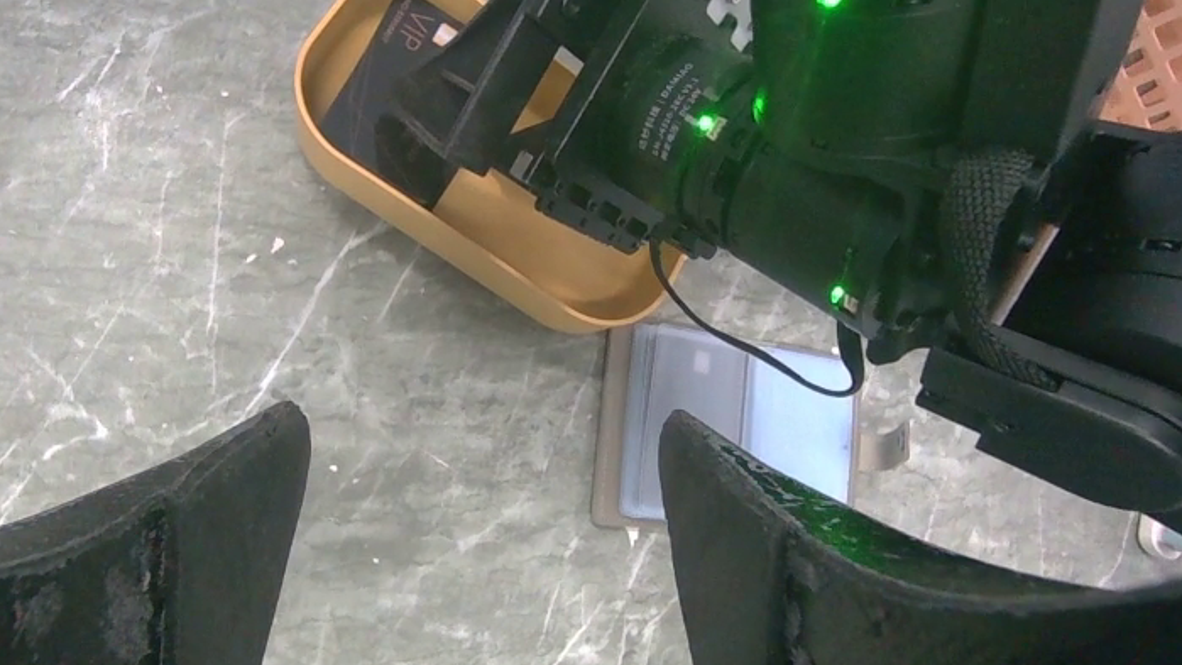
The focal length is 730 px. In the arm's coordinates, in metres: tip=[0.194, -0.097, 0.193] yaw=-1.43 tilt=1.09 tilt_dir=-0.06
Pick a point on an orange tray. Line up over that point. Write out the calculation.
Orange tray: at (585, 288)
Going straight down, the gripper lands at: (348, 440)
Gap right in the image ~ 0.112 m
Gap up in the image ~ 0.077 m
Image right, in the arm's axes = (cos(yaw), sin(yaw)) = (cos(-1.43), sin(-1.43)) = (0.140, -0.990)
Image up, in the arm's axes = (-sin(yaw), cos(yaw)) = (0.990, 0.140)
Move = gap right * image right + gap up * image up = 0.112 * (0.140, -0.990) + 0.077 * (0.990, 0.140) = (0.092, -0.100) m
Target = tip + move = (0.194, -0.097) + (0.092, -0.100) = (0.286, -0.197) m
Distance to move = sqrt(0.092**2 + (-0.100)**2) = 0.136 m
Already lined up (within 0.02 m)? 0.136 >= 0.02, so no
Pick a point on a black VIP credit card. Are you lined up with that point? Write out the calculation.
Black VIP credit card: at (362, 129)
Going straight down, the gripper lands at: (348, 440)
Gap right in the image ~ -0.006 m
Gap up in the image ~ 0.131 m
Image right, in the arm's axes = (cos(yaw), sin(yaw)) = (cos(-1.43), sin(-1.43)) = (0.140, -0.990)
Image up, in the arm's axes = (-sin(yaw), cos(yaw)) = (0.990, 0.140)
Move = gap right * image right + gap up * image up = -0.006 * (0.140, -0.990) + 0.131 * (0.990, 0.140) = (0.129, 0.024) m
Target = tip + move = (0.194, -0.097) + (0.129, 0.024) = (0.323, -0.073) m
Distance to move = sqrt(0.129**2 + 0.024**2) = 0.131 m
Lined up (within 0.02 m)? 0.131 >= 0.02, so no
